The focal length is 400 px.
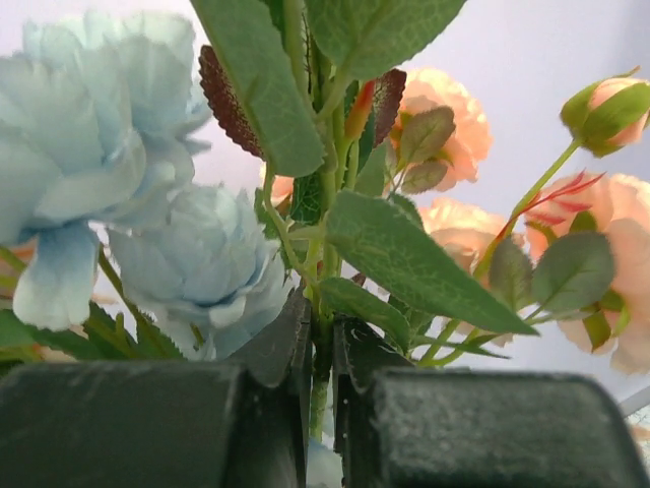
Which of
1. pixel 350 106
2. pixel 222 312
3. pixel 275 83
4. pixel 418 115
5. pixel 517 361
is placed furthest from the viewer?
pixel 517 361

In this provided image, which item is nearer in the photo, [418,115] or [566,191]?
[566,191]

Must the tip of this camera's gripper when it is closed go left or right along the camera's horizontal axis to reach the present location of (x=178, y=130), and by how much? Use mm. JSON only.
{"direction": "left", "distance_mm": 43}

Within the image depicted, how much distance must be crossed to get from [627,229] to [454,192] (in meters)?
0.270

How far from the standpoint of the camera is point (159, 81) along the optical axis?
111 millimetres

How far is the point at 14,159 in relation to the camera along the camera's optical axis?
9.5 cm

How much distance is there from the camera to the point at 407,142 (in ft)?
0.713

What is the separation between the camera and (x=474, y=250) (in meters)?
0.171

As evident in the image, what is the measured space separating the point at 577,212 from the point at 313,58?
0.122 m

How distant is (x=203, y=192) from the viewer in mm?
126

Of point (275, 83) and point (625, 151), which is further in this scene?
point (625, 151)

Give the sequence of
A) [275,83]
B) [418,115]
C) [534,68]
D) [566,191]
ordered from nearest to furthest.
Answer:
[275,83] → [566,191] → [418,115] → [534,68]

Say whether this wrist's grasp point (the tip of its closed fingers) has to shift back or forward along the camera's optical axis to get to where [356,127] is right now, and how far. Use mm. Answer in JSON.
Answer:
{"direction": "back", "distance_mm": 43}

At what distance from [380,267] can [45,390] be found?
6.6 centimetres

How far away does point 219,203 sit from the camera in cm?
12.7

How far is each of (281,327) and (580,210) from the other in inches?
4.96

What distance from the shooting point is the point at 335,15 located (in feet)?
0.268

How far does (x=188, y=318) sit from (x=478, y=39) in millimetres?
398

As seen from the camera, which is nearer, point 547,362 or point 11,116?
point 11,116

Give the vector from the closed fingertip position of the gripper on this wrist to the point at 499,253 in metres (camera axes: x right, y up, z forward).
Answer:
(0.073, 0.017, 0.014)

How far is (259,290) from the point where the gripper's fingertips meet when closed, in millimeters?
27

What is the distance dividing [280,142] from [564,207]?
0.410 ft

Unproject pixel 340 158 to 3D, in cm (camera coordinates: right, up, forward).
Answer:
(0.4, 2.4, 10.5)

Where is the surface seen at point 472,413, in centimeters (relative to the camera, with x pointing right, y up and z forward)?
(1.2, -1.3, 3.2)

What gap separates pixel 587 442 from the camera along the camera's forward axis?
0.098ft

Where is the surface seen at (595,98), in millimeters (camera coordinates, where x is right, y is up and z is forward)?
(100, 56, 146)

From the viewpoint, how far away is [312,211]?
107 millimetres
